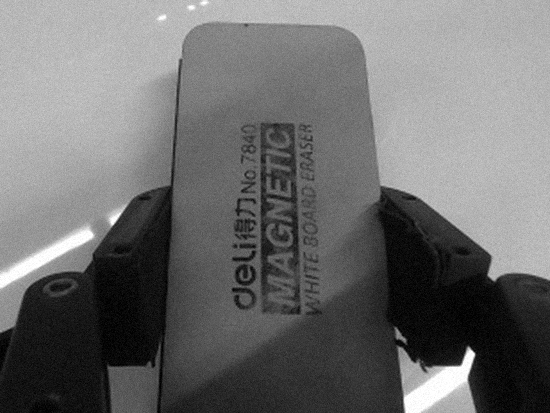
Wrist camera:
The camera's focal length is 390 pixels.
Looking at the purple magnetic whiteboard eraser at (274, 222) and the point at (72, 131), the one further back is the point at (72, 131).
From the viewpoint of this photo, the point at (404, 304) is 3 inches away.
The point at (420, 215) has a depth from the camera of 3 inches.
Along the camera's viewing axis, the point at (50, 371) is 2 inches out.
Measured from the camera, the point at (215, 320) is 3 inches away.
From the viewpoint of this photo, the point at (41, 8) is 5 inches away.
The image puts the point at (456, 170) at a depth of 5 inches.
